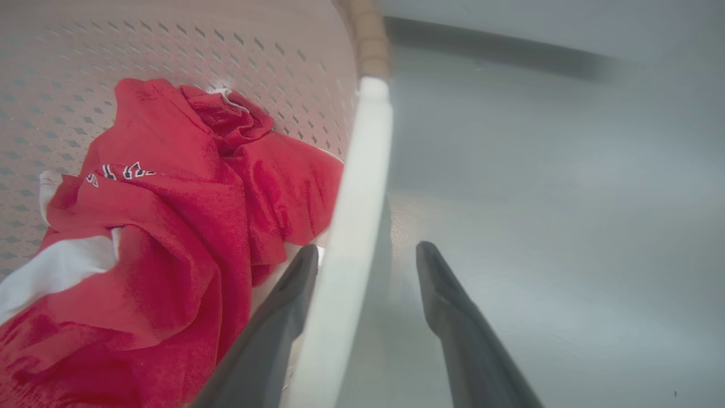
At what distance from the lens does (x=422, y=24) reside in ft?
0.713

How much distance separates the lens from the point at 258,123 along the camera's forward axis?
0.179 m

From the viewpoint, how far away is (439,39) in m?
0.214

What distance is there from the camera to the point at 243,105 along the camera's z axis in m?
0.178
